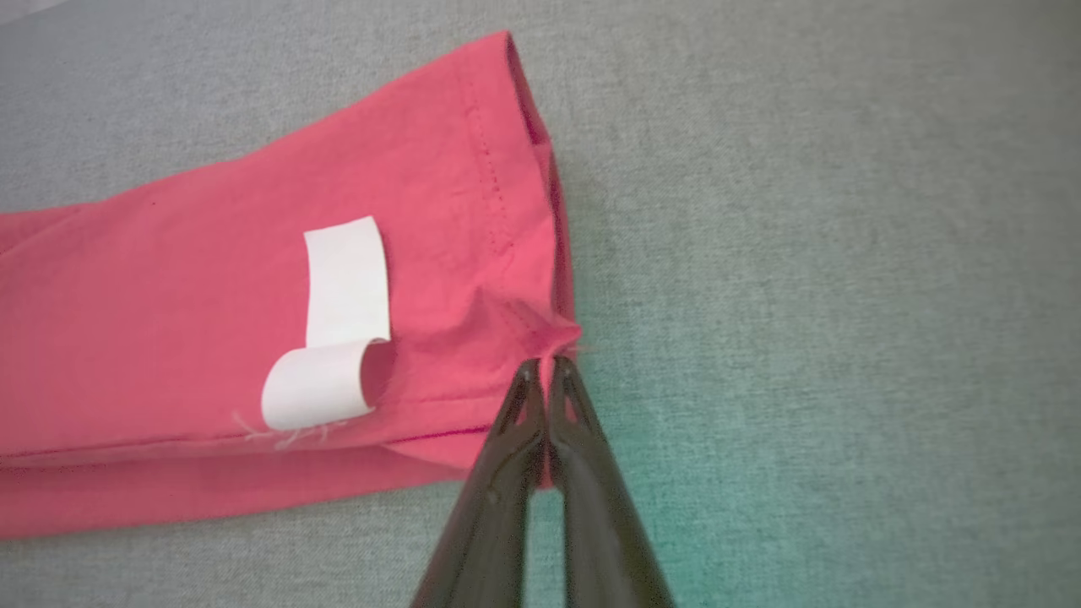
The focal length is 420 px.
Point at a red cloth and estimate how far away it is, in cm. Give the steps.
Pixel: (155, 275)
Opposite edges: (243, 157), (304, 503)
Span in pixels = sqrt((304 - 243)**2 + (503 - 157)**2) = 351 px
Physical span ~ 12.3 cm
Depth = focal length * physical span / span in pixels = 420 * 12.3 / 351 = 14.7 cm
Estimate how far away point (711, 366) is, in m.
0.13
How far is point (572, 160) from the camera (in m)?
0.15
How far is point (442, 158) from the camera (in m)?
0.13
